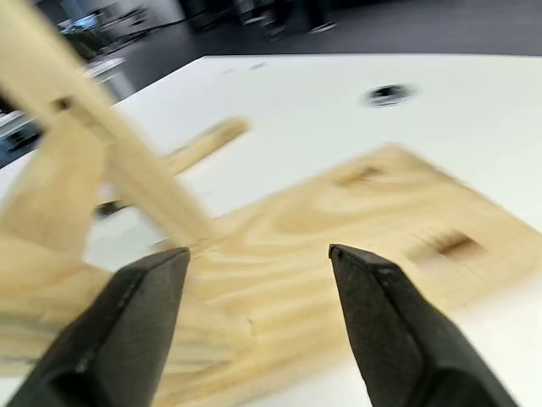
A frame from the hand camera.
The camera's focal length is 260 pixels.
[request] Need the closer of the spot at (x=118, y=306) and the spot at (x=19, y=186) to the camera. Answer in a sentence.
[reply] The spot at (x=118, y=306) is closest.
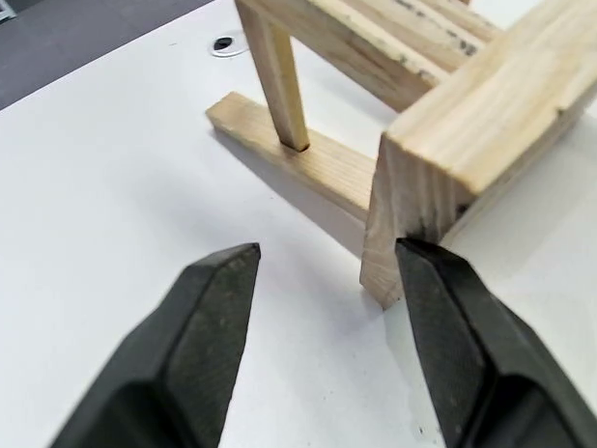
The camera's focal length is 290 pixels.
[request] Need the closer of the spot at (x=495, y=173) and the spot at (x=296, y=98) to the camera. Answer in a sentence.
[reply] The spot at (x=495, y=173) is closest.
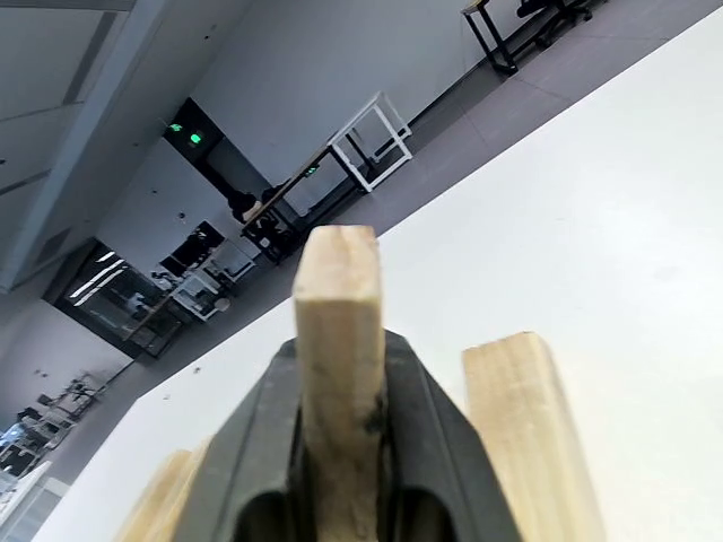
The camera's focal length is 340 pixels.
[request] Need the closer of the spot at (x=619, y=90) and the spot at (x=321, y=339) to the camera. Answer in a sentence.
[reply] The spot at (x=321, y=339) is closest.
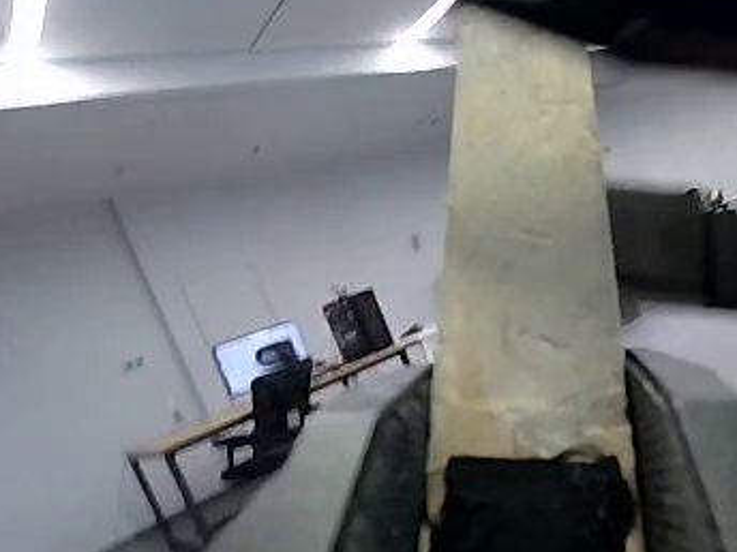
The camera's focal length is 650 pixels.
[request] Need the closer of the spot at (x=495, y=471) and the bar at pixel (x=523, y=234) to the camera. Answer in a sentence.
[reply] The spot at (x=495, y=471) is closest.
